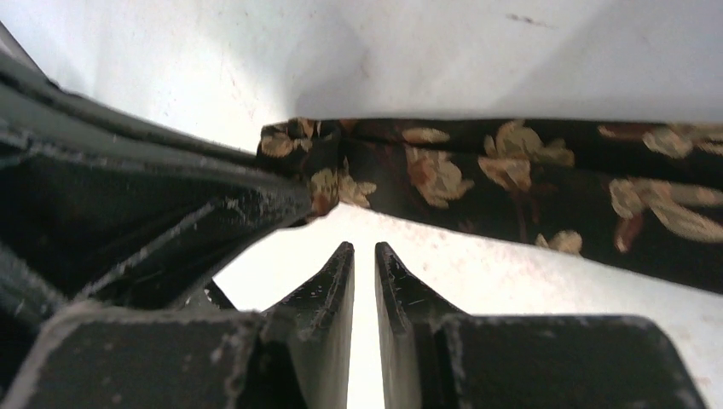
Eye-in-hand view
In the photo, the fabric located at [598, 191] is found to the right of the gripper.
